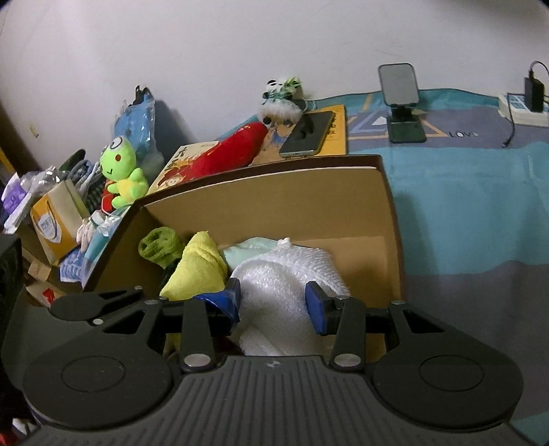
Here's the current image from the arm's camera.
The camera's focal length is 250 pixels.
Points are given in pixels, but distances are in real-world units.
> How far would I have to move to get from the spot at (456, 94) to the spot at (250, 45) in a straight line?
around 47.2 centimeters
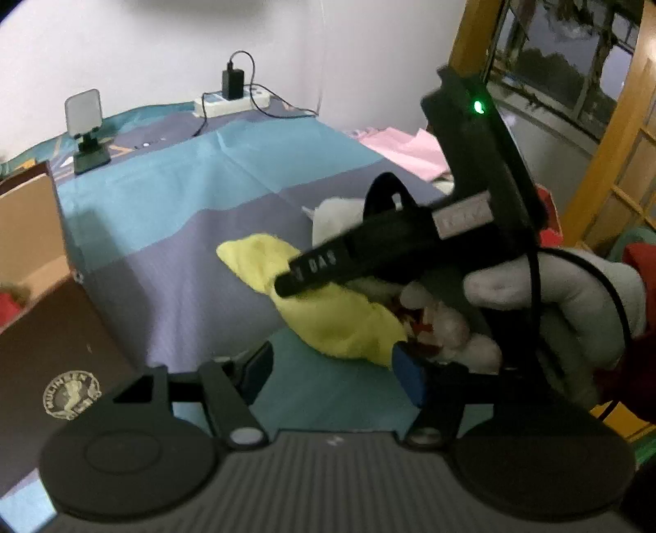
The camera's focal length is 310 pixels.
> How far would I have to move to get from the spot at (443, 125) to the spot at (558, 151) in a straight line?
around 241.8 centimeters
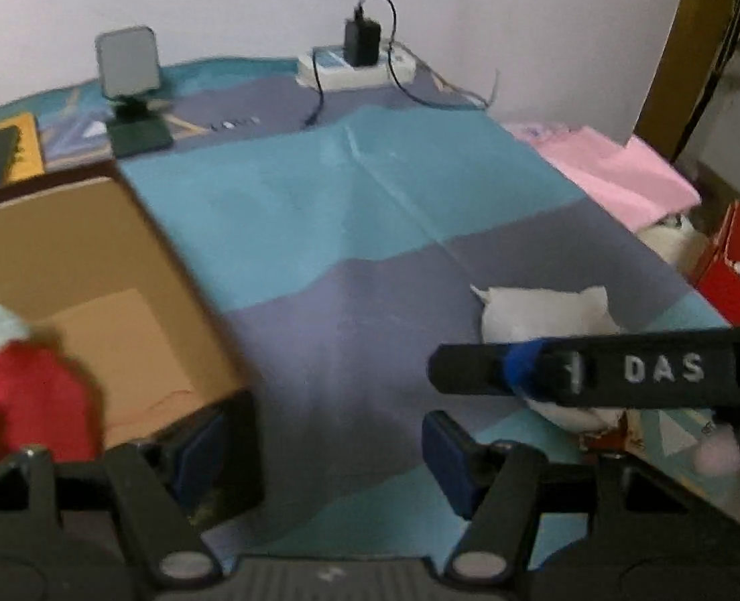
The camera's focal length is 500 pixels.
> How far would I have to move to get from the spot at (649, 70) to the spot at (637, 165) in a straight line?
around 64.8 centimeters
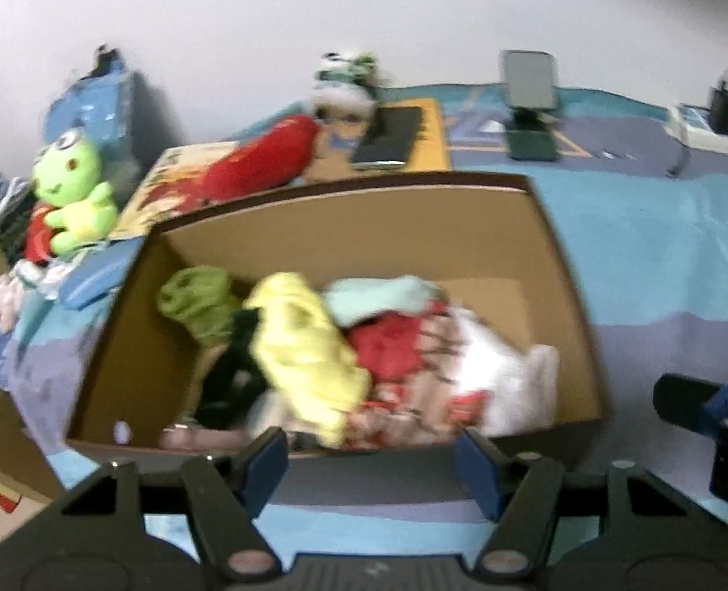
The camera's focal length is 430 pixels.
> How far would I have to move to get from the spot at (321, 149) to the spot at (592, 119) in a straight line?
around 40.6 centimeters
